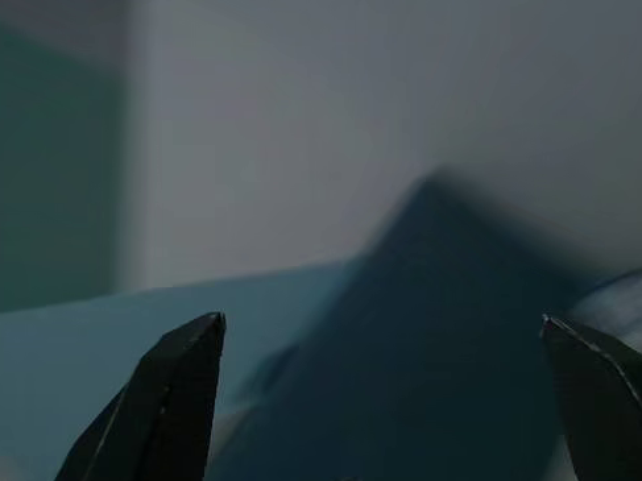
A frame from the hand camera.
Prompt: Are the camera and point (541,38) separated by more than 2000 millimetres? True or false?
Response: false

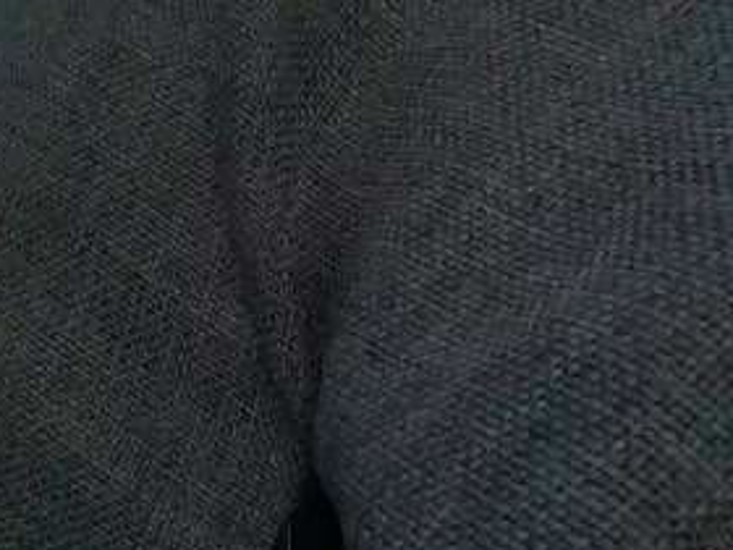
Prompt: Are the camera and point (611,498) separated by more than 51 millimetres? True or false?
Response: true

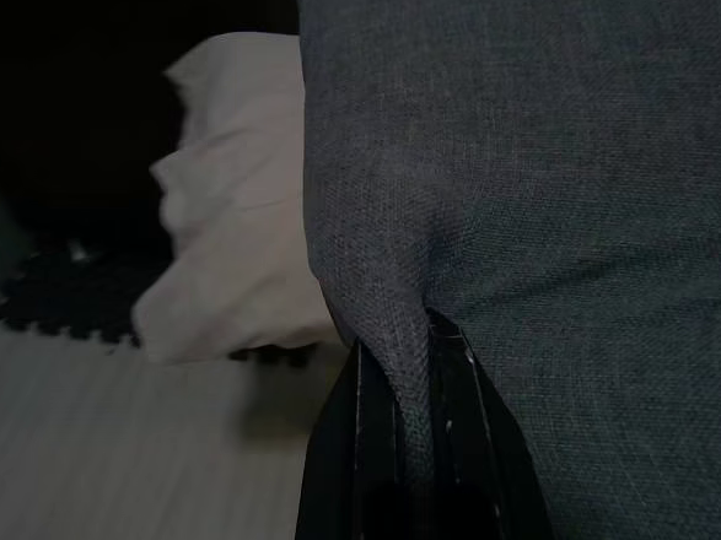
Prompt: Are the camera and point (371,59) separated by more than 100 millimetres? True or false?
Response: true

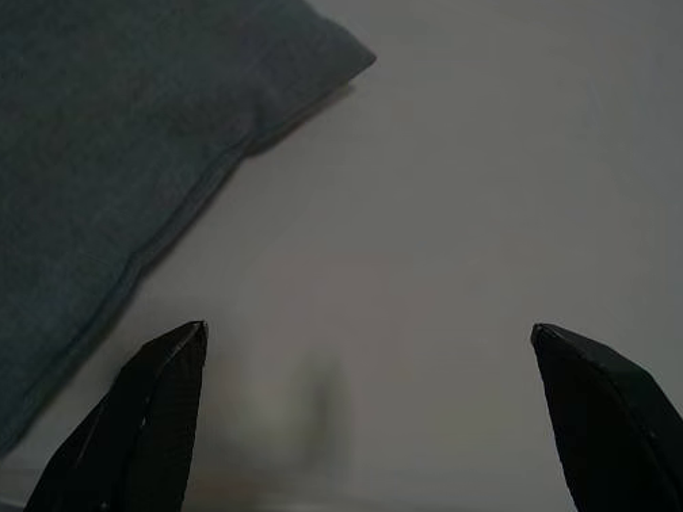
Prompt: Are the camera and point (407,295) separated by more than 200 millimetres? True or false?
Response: true

